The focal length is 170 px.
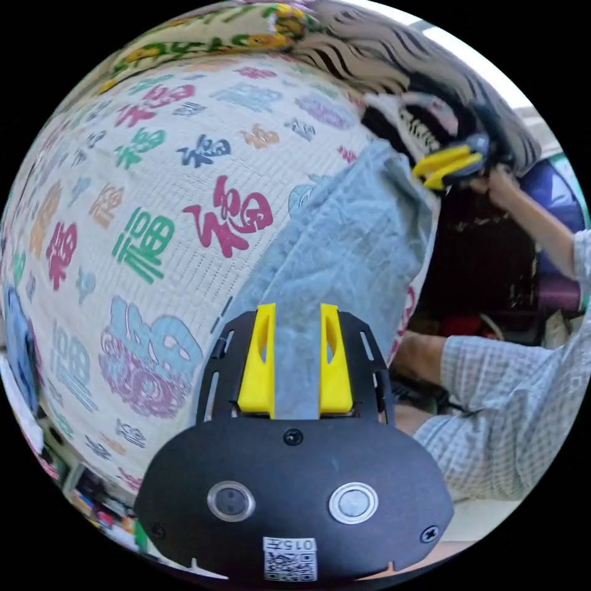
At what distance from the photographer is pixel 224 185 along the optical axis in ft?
0.63

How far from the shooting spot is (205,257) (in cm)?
19.3

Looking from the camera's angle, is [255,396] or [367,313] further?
[367,313]

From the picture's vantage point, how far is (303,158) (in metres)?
0.23

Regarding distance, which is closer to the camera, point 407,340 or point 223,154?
point 223,154

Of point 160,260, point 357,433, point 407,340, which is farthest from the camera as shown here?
point 407,340

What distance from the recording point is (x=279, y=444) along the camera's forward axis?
4.3 cm

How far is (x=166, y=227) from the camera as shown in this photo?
0.563 feet

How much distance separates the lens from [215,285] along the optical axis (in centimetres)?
20.0

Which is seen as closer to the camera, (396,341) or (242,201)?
(242,201)

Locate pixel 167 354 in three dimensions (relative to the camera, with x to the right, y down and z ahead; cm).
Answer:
(-16.9, 6.8, 17.7)

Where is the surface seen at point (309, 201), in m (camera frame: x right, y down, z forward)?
(0.018, -0.153, 0.237)

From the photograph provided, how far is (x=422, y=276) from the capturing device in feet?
1.09

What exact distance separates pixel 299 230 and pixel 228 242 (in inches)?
3.91

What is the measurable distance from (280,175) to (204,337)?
10.13 inches

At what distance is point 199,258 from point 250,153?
18.4cm

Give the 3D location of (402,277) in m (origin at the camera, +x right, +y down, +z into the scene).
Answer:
(0.211, -0.047, 0.306)

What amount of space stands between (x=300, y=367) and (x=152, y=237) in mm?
274

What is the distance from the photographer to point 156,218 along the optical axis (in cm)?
16.5

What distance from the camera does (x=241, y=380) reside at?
0.228 ft

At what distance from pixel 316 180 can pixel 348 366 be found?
28.3 centimetres

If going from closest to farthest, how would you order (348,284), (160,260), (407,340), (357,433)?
(357,433), (160,260), (348,284), (407,340)

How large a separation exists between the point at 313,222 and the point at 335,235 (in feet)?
0.13
